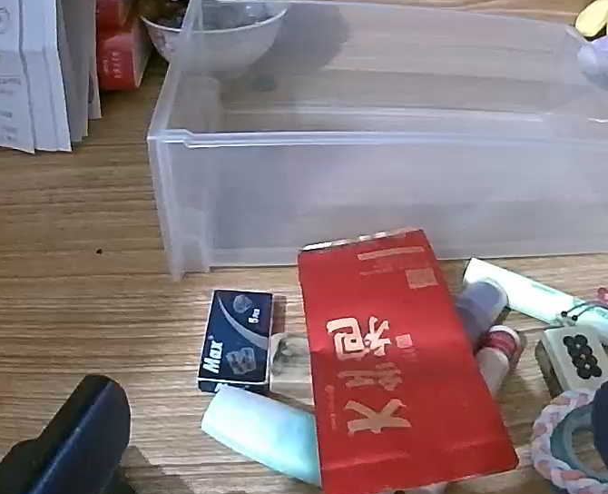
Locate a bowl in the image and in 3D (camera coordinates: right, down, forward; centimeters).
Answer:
(216, 34), at (-5.7, -13.3, 33.2)

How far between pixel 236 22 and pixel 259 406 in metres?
0.238

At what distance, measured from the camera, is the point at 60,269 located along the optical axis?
25.5cm

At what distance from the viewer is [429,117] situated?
1.207ft

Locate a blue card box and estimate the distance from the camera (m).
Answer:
[238,344], 0.221 m

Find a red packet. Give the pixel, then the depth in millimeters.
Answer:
(397, 361), 181 millimeters

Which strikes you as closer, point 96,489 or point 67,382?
point 96,489

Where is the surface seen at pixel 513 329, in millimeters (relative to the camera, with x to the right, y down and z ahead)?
(95, 38, 240)

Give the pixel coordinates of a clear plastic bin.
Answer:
(407, 143)

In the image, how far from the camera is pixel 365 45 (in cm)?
34.2

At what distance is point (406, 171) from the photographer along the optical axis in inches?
8.83

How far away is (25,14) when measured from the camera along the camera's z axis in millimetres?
258

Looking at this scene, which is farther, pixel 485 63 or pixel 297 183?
pixel 485 63

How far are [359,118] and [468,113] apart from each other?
0.081 meters

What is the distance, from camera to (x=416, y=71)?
1.169ft

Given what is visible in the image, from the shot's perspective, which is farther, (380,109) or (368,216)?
(380,109)

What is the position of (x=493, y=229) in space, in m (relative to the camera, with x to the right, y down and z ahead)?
(0.090, -0.008, 0.256)

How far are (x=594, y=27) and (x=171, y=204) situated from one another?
426mm

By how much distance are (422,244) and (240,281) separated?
3.38 inches

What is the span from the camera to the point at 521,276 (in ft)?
0.792

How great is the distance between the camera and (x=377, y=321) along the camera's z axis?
197mm
